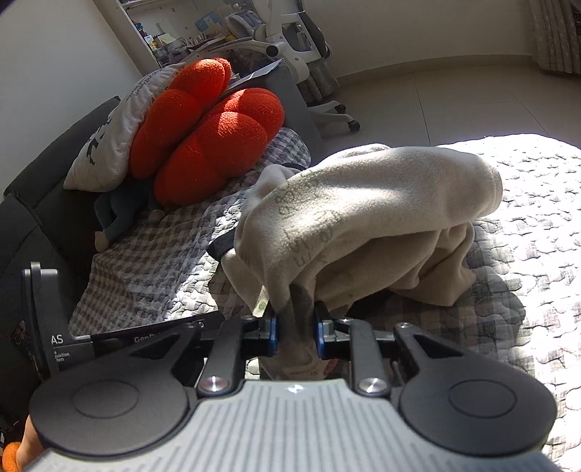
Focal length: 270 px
[INFO] real distance the white pillow near (116, 138) to the beige fleece garment near (381, 218): 617 millimeters
[INFO] the white pillow near (116, 138) camera distance: 483 millimeters
[INFO] estimated depth of the beige fleece garment near (381, 218): 106 millimeters
[INFO] nearest pick (the white office chair near (301, 51), pixel (366, 269)): pixel (366, 269)
[INFO] 3D dist pixel (433, 265) to the white office chair near (301, 51): 1225 millimeters
